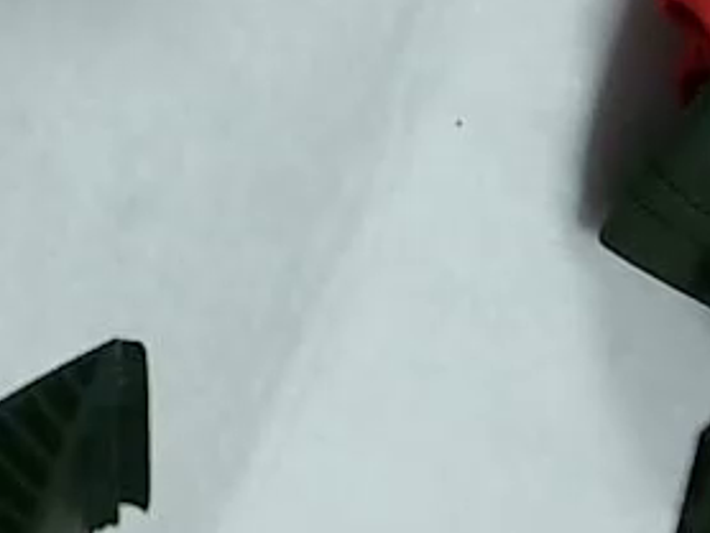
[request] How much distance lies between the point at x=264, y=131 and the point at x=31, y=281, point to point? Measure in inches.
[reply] 2.0 in
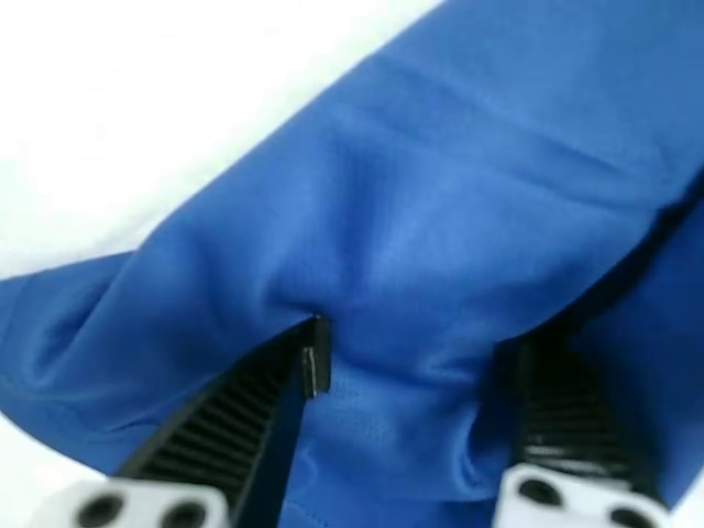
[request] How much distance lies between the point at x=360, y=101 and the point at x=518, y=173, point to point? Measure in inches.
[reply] 1.3 in
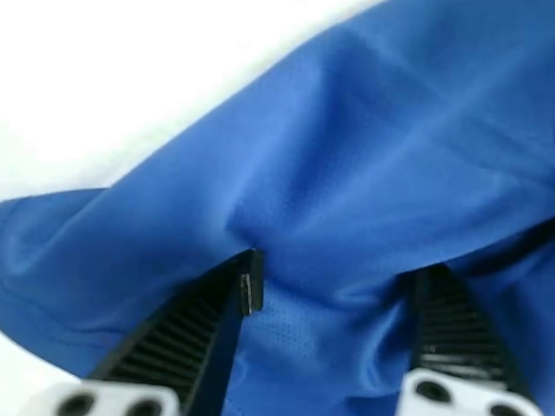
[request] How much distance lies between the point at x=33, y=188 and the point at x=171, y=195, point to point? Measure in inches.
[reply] 1.6 in
